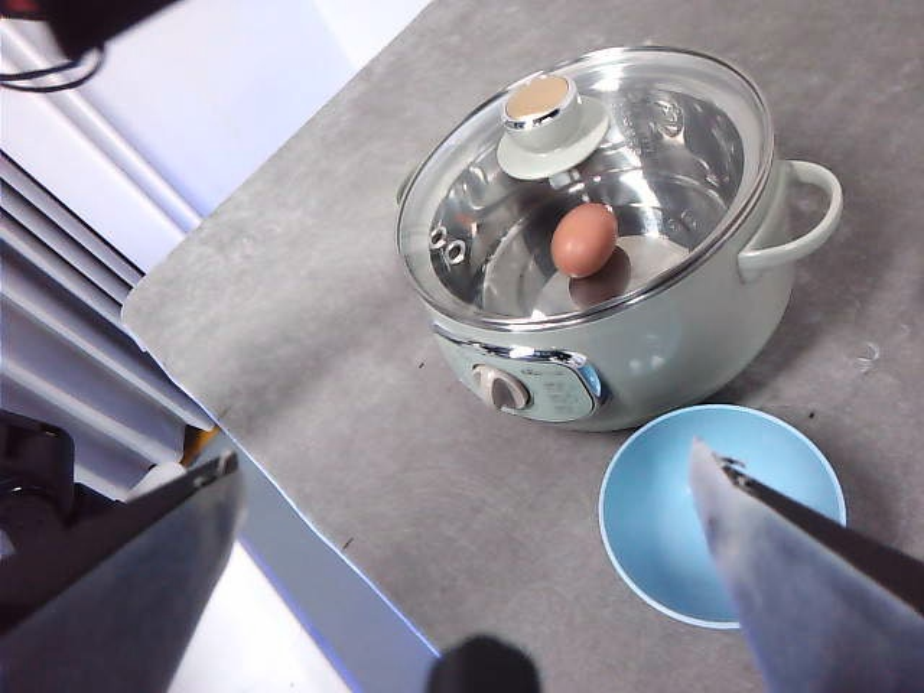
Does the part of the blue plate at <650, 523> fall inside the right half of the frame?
yes
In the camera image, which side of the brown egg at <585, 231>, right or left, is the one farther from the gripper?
right
